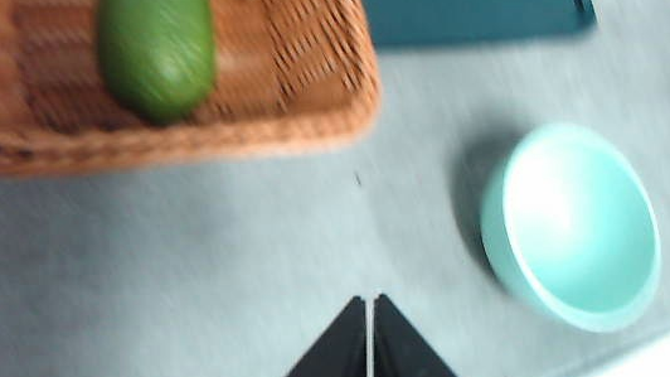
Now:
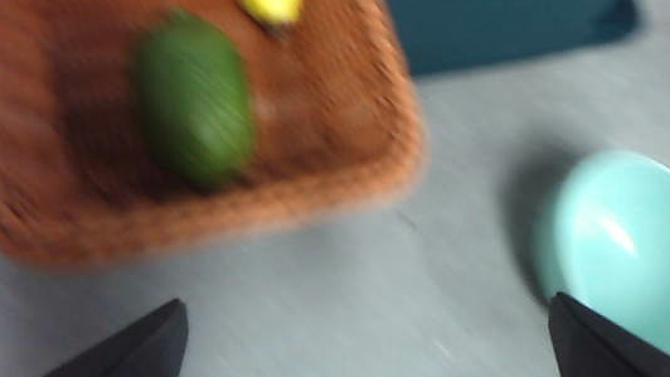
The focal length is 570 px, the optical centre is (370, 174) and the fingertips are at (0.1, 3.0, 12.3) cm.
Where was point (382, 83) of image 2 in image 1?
[342, 38]
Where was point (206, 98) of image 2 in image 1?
[172, 34]
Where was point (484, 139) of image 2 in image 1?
[438, 113]
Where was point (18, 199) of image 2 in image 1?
out of view
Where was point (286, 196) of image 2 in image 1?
[241, 134]
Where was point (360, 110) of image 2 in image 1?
[320, 63]
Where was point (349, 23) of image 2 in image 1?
out of view
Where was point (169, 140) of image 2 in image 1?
[129, 70]
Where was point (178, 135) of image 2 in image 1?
[139, 67]
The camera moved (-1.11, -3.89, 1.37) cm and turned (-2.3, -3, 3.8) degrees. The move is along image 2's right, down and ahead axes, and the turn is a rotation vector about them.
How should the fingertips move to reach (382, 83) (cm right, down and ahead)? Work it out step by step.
In image 1: (342, 38)
Lens distortion: small
Corrected for the turn = (342, 38) rotated by (2.3, 3, -3.8) degrees = (362, 15)
Shift in y = 15 - 83 = -68 px
Pixels from centre = 15 - 174 = -159 px
Depth = (focal length * move down - pixels from centre * move ahead) / shift = (570 * (-3.89) - (-159) * 1.37) / (-68) = (-2217.3 - (-217.83)) / (-68) = -1999.47 / (-68) = 29.4 cm
Right of the camera = (x - centre x) * depth / focal length = (382 - 370) * 29.4 / 570 = 0.6 cm
Down from the camera = (y - centre y) * depth / focal length = (83 - 174) * 29.4 / 570 = -4.7 cm
Offset = (right, down, depth) - fingertips = (0.6, -4.7, 29.4) - (0.1, 3.0, 12.3) = (0.5, -7.7, 17.1) cm
Between the fingers? no
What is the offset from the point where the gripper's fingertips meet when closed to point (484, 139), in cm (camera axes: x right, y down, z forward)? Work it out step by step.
In image 1: (438, 113)
Lens distortion: small
Corrected for the turn = (438, 113) rotated by (2.3, 3, -3.8) degrees = (464, 84)
Shift in y = 84 - 139 = -55 px
Pixels from centre = 84 - 174 = -90 px
Depth = (focal length * move down - pixels from centre * move ahead) / shift = (570 * (-3.89) - (-90) * 1.37) / (-55) = (-2217.3 - (-123.3)) / (-55) = -2094 / (-55) = 38.1 cm
Right of the camera = (x - centre x) * depth / focal length = (484 - 370) * 38.1 / 570 = 7.6 cm
Down from the camera = (y - centre y) * depth / focal length = (139 - 174) * 38.1 / 570 = -2.3 cm
Offset = (right, down, depth) - fingertips = (7.6, -2.3, 38.1) - (0.1, 3.0, 12.3) = (7.5, -5.3, 25.8) cm
Between the fingers? no
